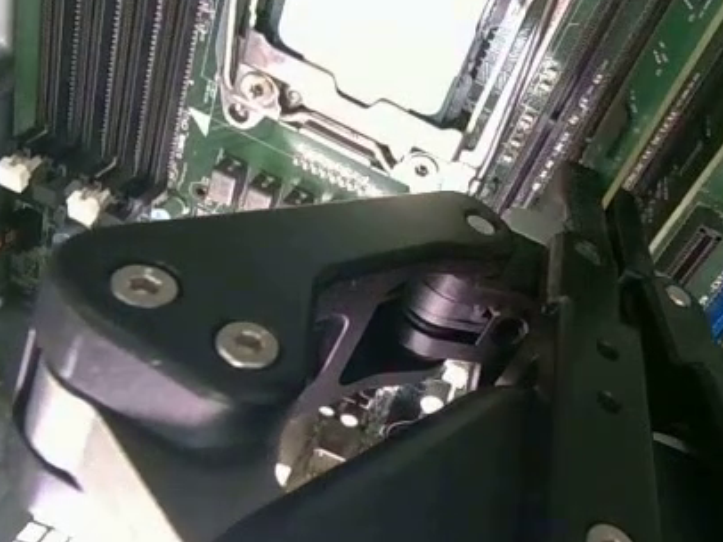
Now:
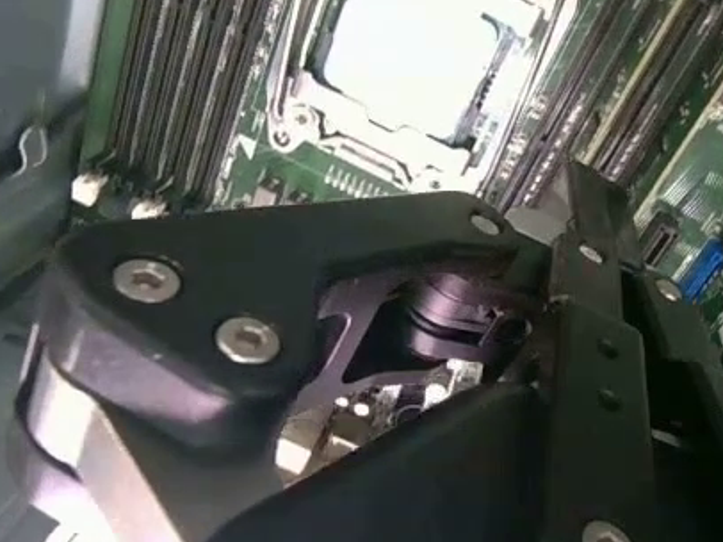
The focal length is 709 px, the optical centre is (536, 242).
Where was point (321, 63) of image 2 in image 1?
[275, 21]
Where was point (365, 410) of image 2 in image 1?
[353, 421]
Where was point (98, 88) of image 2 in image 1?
[21, 51]
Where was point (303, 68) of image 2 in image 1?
[254, 27]
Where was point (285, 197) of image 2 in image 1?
[249, 181]
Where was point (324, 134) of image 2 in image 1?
[287, 108]
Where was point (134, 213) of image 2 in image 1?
[70, 201]
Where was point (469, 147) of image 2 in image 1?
[462, 125]
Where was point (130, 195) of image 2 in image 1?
[65, 180]
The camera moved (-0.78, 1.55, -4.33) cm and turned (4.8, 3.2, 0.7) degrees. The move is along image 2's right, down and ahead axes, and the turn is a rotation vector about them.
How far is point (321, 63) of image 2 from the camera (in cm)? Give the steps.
In image 1: (275, 21)
Lens distortion: small
With the camera's turn undone = (275, 21) rotated by (-4.8, -3.2, -0.7) degrees = (233, 84)
Disparity in x = 233 - 321 = -88 px
Pixels from centre = 233 - 536 = -303 px
Depth = (focal length * move right - pixels from centre * move ahead) / disparity = (709 * (-0.78) - (-303) * (-4.33)) / (-88) = (-553.02 - 1311.99) / (-88) = -1865.01 / (-88) = 21.2 cm
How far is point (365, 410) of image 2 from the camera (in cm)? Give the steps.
In image 1: (353, 421)
Lens distortion: small
With the camera's turn undone = (353, 421) rotated by (-4.8, -3.2, -0.7) degrees = (307, 492)
Disparity in y = 492 - 410 = 82 px
Pixels from centre = 492 - 242 = 250 px
Depth = (focal length * move down - pixels from centre * move ahead) / disparity = (709 * 1.55 - 250 * (-4.33)) / 82 = (1098.95 - (-1082.5)) / 82 = 2181.45 / 82 = 26.6 cm
